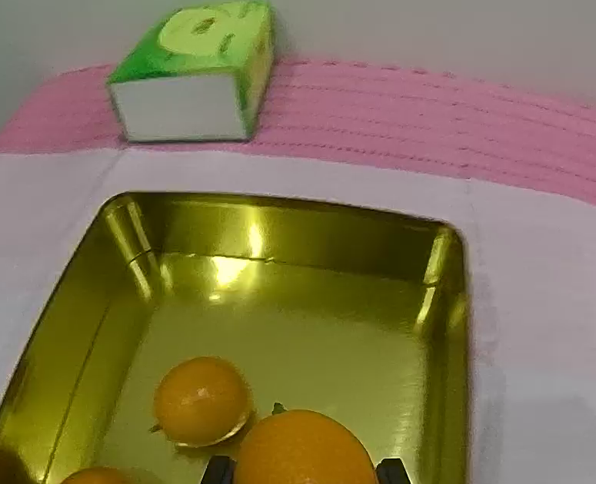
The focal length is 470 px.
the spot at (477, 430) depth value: 18.7 centimeters.
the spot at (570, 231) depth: 26.6 centimeters.
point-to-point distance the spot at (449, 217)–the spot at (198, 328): 15.8 centimeters.
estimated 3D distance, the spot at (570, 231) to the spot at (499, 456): 15.9 centimeters.
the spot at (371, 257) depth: 23.2 centimeters.
